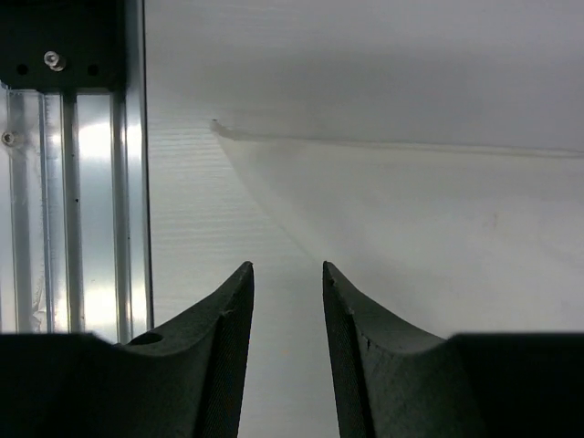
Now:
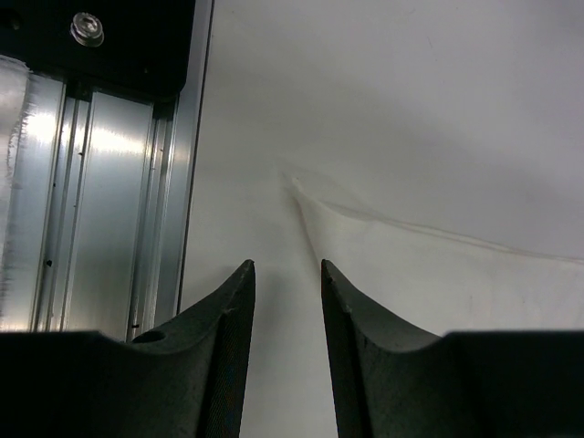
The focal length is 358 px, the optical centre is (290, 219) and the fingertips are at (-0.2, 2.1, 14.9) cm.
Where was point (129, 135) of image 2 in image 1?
[100, 122]
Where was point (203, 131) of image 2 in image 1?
[149, 105]
